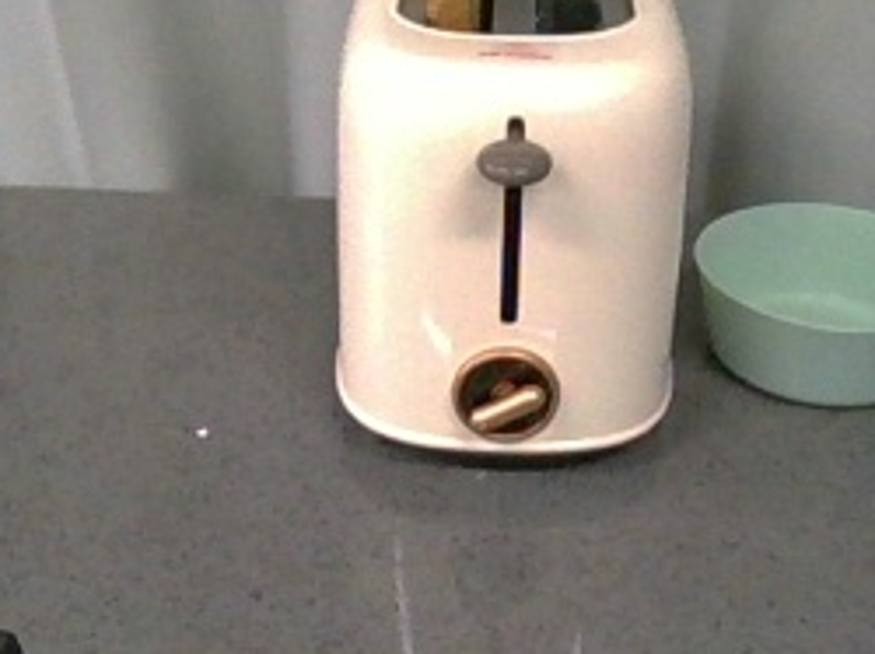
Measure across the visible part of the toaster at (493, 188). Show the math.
True span ≈ 12.4 cm
Edges: (337, 188), (684, 188)
Span in pixels = 684 - 337 = 347 px
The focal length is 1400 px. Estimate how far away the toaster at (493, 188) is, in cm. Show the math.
Distance from the camera = focal length × true span / span in pixels = 1400 × 12.4 / 347 = 50.0 cm
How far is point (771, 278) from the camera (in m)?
0.667
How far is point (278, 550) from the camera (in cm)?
51.0
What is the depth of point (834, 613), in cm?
48.2
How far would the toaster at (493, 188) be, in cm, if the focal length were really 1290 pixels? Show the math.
Distance from the camera = focal length × true span / span in pixels = 1290 × 12.4 / 347 = 46.1 cm
